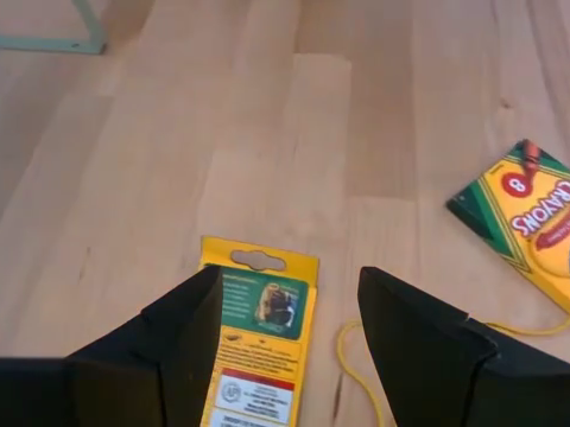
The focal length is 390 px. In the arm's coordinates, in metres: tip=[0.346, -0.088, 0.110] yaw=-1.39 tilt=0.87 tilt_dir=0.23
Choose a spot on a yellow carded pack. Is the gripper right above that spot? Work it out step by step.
Yellow carded pack: pixel (257, 344)
Going straight down, the gripper lands at: (285, 355)
Gap right in the picture ≈ -0.015 m
Gap up in the picture ≈ 0.006 m
Picture right, in the arm's axes = (cos(yaw), sin(yaw)) = (cos(-1.39), sin(-1.39)) = (0.180, -0.984)
Picture up, in the arm's axes = (-sin(yaw), cos(yaw)) = (0.984, 0.180)
Move = gap right × picture right + gap up × picture up = -0.015 × (0.180, -0.984) + 0.006 × (0.984, 0.180) = (0.003, 0.016) m
Target = tip + move = (0.346, -0.088) + (0.003, 0.016) = (0.349, -0.072) m
Length of the move = √(0.003² + 0.016²) = 0.016 m
Lined up (within 0.02 m)? 0.016 < 0.02, so yes
